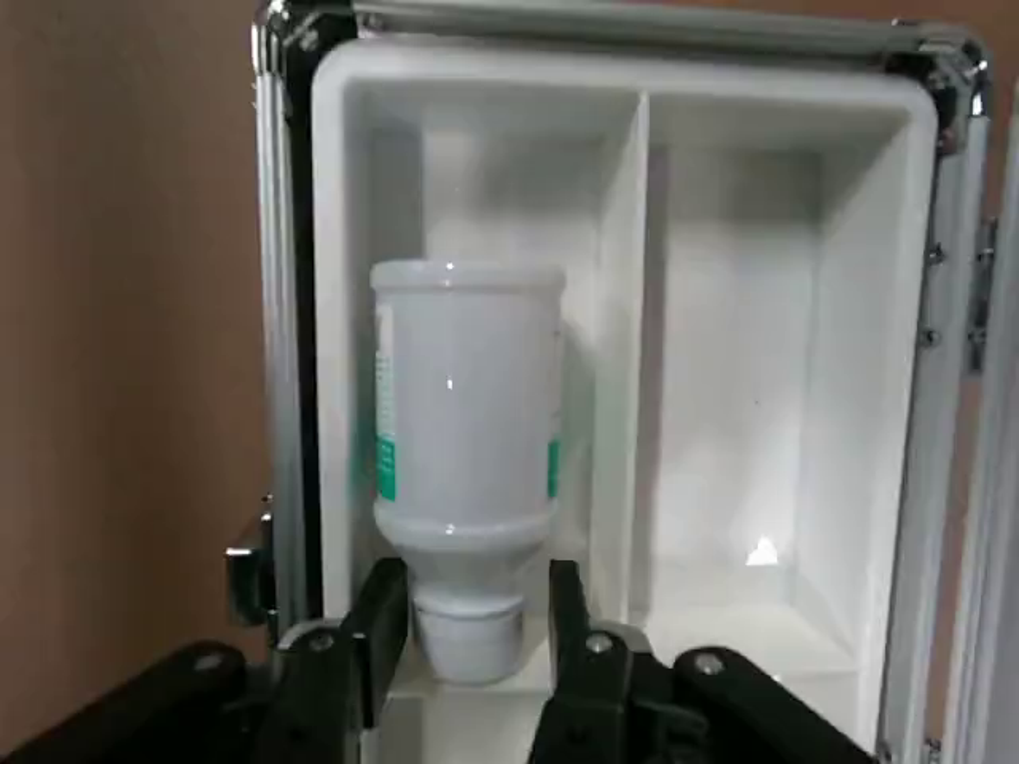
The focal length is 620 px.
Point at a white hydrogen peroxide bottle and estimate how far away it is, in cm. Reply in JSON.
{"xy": [467, 414], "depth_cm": 12.5}
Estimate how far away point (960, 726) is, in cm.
15.6
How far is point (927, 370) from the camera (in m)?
0.151
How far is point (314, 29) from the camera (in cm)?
12.3
